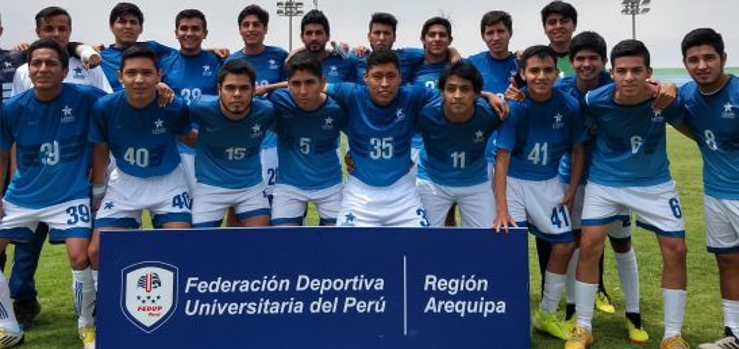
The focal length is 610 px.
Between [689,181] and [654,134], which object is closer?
[654,134]

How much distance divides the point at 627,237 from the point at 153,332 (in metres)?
3.48

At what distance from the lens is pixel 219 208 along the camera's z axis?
4.46 m

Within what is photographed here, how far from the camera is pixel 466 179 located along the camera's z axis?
4548mm

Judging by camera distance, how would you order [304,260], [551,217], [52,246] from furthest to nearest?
[52,246]
[551,217]
[304,260]

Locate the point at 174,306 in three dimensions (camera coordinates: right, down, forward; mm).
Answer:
(-1213, 821, 3735)

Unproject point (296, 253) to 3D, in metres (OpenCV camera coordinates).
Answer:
(-0.46, 0.50, 3.81)

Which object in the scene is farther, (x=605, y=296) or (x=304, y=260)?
(x=605, y=296)

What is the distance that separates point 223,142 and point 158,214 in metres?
0.69

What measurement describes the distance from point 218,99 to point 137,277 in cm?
138

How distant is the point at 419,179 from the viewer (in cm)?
479

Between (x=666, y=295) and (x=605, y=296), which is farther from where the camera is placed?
(x=605, y=296)

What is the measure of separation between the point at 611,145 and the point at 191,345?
314 cm

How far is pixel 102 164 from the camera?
437cm

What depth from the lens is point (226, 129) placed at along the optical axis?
435 centimetres

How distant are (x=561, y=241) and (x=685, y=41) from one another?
5.15 ft

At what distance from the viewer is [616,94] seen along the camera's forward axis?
13.7ft

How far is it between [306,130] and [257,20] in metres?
1.69

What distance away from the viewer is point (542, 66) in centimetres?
430

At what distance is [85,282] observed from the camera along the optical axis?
4139mm

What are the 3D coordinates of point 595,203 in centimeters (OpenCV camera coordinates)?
(159, 21, 434)

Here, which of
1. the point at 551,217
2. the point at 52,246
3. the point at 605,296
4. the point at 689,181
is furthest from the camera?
the point at 689,181

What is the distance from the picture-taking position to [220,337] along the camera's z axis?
148 inches
